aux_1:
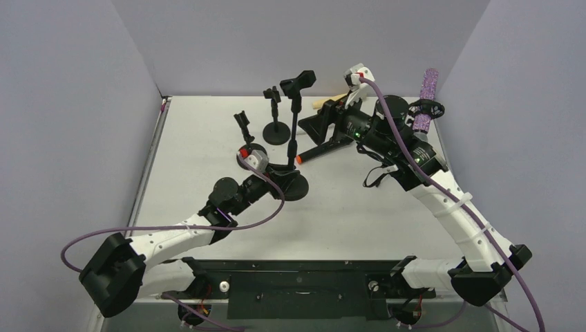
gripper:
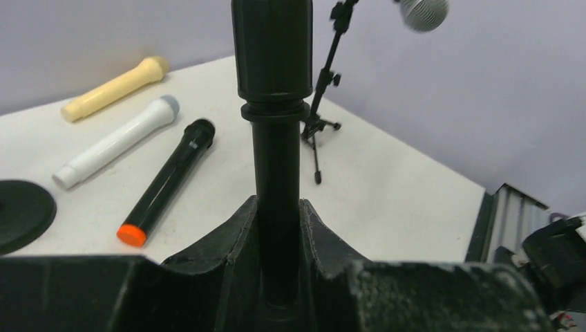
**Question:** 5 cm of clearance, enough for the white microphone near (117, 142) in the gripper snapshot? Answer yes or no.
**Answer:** yes

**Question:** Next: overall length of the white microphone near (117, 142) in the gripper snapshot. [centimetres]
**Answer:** 22.6 cm

